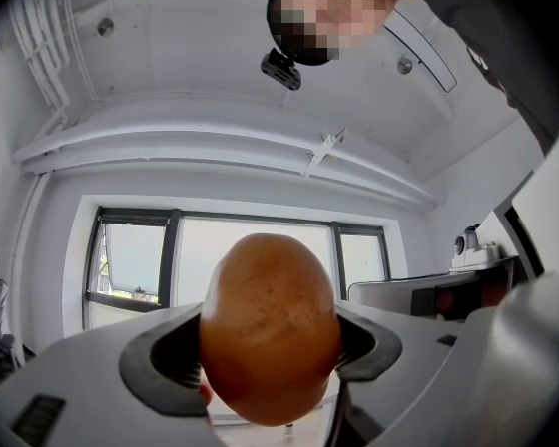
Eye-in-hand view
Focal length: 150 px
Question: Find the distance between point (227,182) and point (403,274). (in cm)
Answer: 229.6 centimetres

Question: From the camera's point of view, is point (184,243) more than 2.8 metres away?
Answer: Nope

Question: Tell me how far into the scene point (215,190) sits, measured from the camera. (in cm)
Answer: 109.5 centimetres

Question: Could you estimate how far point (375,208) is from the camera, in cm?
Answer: 167.0 centimetres

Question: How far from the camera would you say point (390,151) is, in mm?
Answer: 1627 millimetres

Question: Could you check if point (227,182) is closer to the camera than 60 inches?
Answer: Yep

